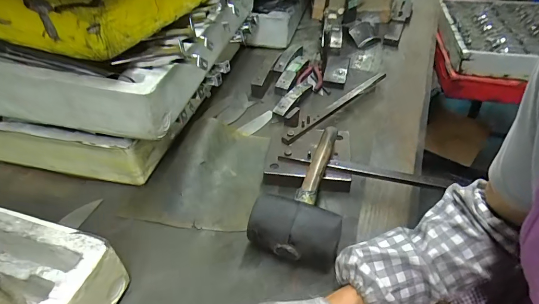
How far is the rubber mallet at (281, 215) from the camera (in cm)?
50.2
